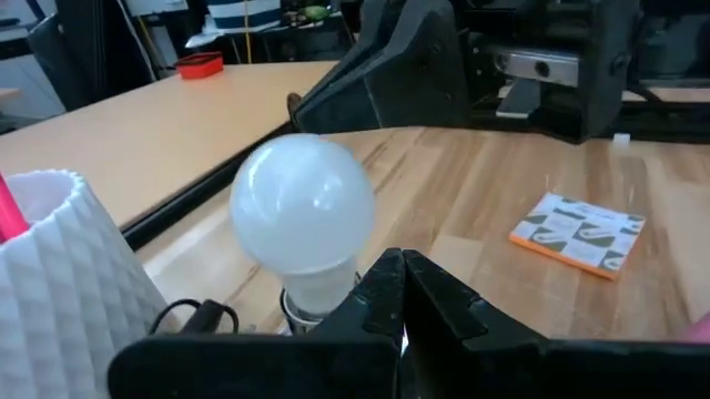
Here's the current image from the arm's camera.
Question: What's the range from the camera to the surface at [589, 44]?
Answer: 11.8 centimetres

Question: Which one is closer to the lens, the surface at [527, 238] or the surface at [250, 57], in this image?
Answer: The surface at [527, 238]

Question: What depth does the camera see the surface at [403, 220] at?
Answer: 33.6 centimetres

Question: please estimate depth for the surface at [91, 156]
Answer: 63.1 centimetres

Question: How far does the surface at [423, 194] sit from the surface at [446, 276]?
Answer: 28.8 centimetres

Question: The surface at [423, 194] is how far from the camera?
Answer: 36.7 centimetres

